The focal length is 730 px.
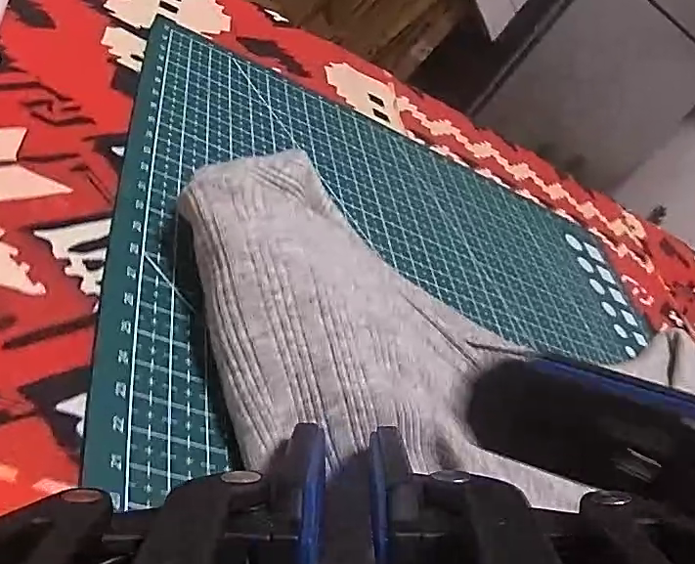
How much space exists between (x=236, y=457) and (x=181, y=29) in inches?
8.60

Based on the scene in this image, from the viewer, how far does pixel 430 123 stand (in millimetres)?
427

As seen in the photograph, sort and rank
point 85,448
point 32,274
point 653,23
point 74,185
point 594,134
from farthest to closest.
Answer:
point 594,134 → point 653,23 → point 74,185 → point 32,274 → point 85,448

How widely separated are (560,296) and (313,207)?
6.97 inches

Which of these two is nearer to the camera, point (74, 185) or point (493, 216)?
point (74, 185)

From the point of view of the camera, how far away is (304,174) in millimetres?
221

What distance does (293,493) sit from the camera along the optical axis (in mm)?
108

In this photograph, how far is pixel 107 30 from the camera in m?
0.28

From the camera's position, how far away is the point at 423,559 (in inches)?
3.85

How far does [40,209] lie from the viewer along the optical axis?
0.626ft

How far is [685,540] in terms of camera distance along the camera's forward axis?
82 mm

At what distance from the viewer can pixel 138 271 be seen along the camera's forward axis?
0.641ft

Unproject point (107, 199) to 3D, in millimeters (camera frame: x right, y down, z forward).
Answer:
(-73, -25, 211)

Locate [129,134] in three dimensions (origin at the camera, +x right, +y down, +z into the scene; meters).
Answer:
(-0.074, -0.050, 0.237)

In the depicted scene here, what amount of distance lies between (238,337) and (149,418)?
0.03m

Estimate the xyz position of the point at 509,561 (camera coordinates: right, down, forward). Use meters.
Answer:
(0.019, 0.032, 0.078)

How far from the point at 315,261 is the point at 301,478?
3.90 inches

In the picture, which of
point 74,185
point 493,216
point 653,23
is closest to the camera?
point 74,185

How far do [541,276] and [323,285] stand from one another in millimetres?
185

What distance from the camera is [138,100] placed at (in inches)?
10.00

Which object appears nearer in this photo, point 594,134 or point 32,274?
point 32,274

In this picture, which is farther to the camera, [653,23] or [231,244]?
[653,23]

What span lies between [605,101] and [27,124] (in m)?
1.74
